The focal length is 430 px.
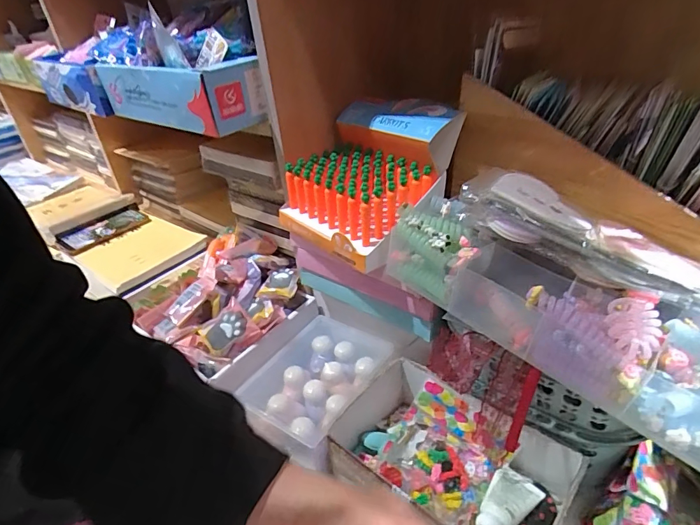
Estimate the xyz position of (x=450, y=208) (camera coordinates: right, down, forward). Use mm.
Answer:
(109, -58, 471)

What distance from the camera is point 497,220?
40.1 centimetres

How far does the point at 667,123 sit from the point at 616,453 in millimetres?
334

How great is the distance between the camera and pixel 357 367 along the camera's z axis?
589 mm

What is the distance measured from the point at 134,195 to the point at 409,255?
0.793 metres

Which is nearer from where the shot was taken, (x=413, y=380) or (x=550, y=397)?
(x=550, y=397)

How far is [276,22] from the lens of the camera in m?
0.543

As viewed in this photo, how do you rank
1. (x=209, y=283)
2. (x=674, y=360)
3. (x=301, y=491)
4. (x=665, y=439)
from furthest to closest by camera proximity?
1. (x=209, y=283)
2. (x=674, y=360)
3. (x=665, y=439)
4. (x=301, y=491)

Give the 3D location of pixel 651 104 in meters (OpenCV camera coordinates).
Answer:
(0.286, -0.150, 0.413)

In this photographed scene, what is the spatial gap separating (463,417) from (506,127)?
340mm

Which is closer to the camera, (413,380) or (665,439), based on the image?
(665,439)

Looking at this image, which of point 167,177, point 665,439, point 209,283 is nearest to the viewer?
point 665,439

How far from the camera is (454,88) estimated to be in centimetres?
84.4

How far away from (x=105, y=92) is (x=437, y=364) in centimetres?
62.0

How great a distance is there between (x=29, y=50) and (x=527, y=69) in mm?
1149

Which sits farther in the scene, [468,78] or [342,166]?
[342,166]

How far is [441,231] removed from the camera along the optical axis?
17.68 inches

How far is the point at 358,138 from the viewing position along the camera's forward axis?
22.59 inches

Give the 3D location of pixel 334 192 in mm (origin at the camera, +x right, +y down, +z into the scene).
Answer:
(-17, -78, 485)

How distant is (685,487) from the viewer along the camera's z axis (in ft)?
1.462

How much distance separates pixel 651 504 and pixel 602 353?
0.191 meters

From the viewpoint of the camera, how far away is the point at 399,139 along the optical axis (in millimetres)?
506

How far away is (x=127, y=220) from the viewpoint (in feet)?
2.972
